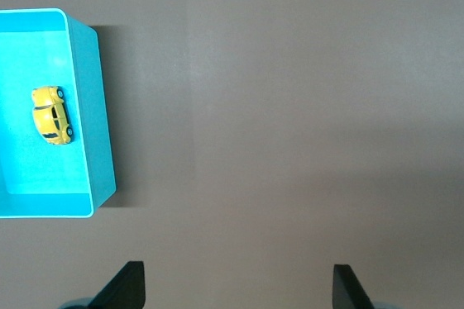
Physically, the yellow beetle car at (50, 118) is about 10.2 cm in length.
